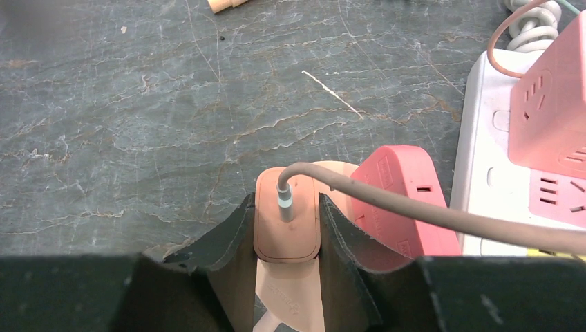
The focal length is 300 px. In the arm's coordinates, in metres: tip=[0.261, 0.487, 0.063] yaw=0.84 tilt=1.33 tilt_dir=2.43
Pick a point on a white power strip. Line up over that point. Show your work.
White power strip: pixel (484, 159)
Spot straight below the gripper: (289, 201)
Error right in the picture ≈ 0.116 m
Error up in the picture ≈ 0.033 m
Picture right, in the arm's axes = (cos(yaw), sin(yaw)) = (cos(0.84), sin(0.84)) = (0.667, 0.745)
Picture up, in the arm's axes = (-sin(yaw), cos(yaw)) = (-0.745, 0.667)
Move = error right × picture right + error up × picture up = 0.116 × (0.667, 0.745) + 0.033 × (-0.745, 0.667) = (0.053, 0.108) m
New position = tip + move = (0.261, 0.487) + (0.053, 0.108) = (0.314, 0.595) m
Distance to move = √(0.053² + 0.108²) = 0.120 m
Lined up to begin with (within 0.02 m)? 0.120 ≥ 0.02, so no
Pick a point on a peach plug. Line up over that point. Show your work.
Peach plug: pixel (287, 238)
Spot straight below the gripper: (289, 201)
Error right in the picture ≈ 0.001 m
Error up in the picture ≈ -0.022 m
Picture right, in the arm's axes = (cos(yaw), sin(yaw)) = (cos(0.84), sin(0.84)) = (0.667, 0.745)
Picture up, in the arm's axes = (-sin(yaw), cos(yaw)) = (-0.745, 0.667)
Move = error right × picture right + error up × picture up = 0.001 × (0.667, 0.745) + (-0.022) × (-0.745, 0.667) = (0.017, -0.014) m
New position = tip + move = (0.261, 0.487) + (0.017, -0.014) = (0.278, 0.473) m
Distance to move = √(0.017² + (-0.014)²) = 0.022 m
Lined up to begin with (within 0.02 m)? 0.022 ≥ 0.02, so no
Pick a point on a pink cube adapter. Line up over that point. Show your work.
Pink cube adapter: pixel (553, 111)
Spot straight below the gripper: (289, 201)
Error right in the picture ≈ 0.130 m
Error up in the picture ≈ 0.037 m
Picture right, in the arm's axes = (cos(yaw), sin(yaw)) = (cos(0.84), sin(0.84)) = (0.667, 0.745)
Picture up, in the arm's axes = (-sin(yaw), cos(yaw)) = (-0.745, 0.667)
Move = error right × picture right + error up × picture up = 0.130 × (0.667, 0.745) + 0.037 × (-0.745, 0.667) = (0.059, 0.122) m
New position = tip + move = (0.261, 0.487) + (0.059, 0.122) = (0.320, 0.609) m
Distance to move = √(0.059² + 0.122²) = 0.136 m
Lined up to begin with (within 0.02 m)? 0.136 ≥ 0.02, so no
